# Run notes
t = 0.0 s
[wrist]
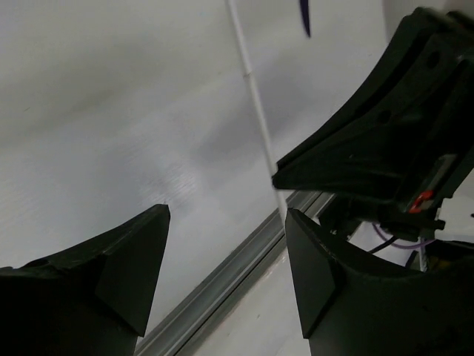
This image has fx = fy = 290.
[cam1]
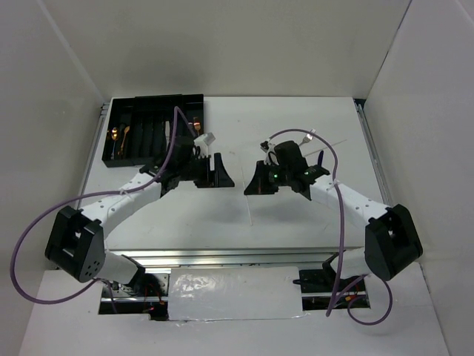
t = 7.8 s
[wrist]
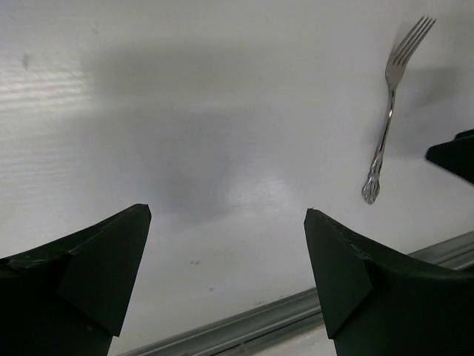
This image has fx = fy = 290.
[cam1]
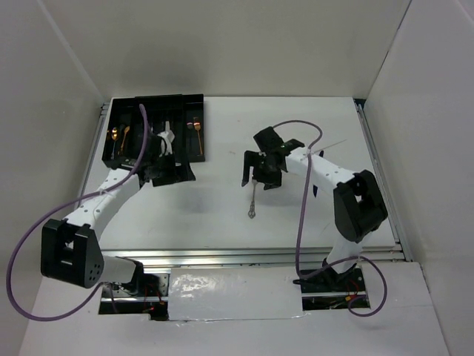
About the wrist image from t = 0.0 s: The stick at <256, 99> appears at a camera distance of 14.0in.
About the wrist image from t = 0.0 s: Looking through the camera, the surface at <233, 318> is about 14.7in away.
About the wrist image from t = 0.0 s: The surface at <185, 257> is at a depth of 12.5in.
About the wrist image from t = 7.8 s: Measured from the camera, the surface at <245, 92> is 10.1in away.
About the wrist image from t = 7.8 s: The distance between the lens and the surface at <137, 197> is 9.7in.
